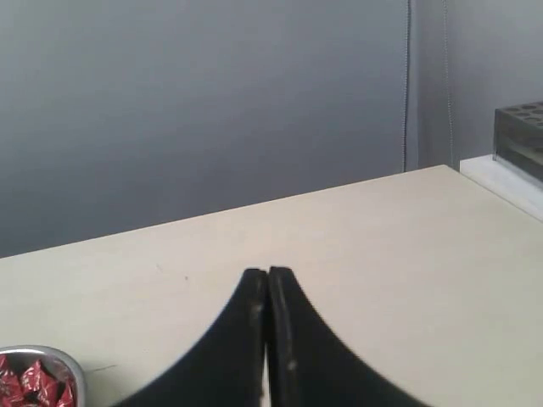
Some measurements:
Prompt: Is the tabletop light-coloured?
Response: Yes, it's pale beige.

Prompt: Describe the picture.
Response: A dark gripper points over a pale tabletop with a metal container of red wrapped items at the lower left, a dark grey gridded object at the right, and a grey panel behind.

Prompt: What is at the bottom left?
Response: A round metal container with red wrapped items

Prompt: From the camera's point of view, is the dark gridded block located at [519, 136] or pixel [458, 61] farther away? Answer in a sentence.
Response: Between pixel [458, 61] and the dark gridded block located at [519, 136], the one lying at greater depth is pixel [458, 61].

Prompt: nearer the camera? pixel [64, 79] or pixel [529, 198]
Answer in a sentence.
Response: Weighing pixel [64, 79] against pixel [529, 198] for camera distance, the nearer is pixel [529, 198].

Prompt: I'd like the distance from the camera to pixel [465, 133]. (Unit: centimeters) Answer in a sentence.
Response: The image puts pixel [465, 133] at a depth of 82 centimetres.

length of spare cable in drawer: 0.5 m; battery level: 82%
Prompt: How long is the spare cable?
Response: 0.5 m

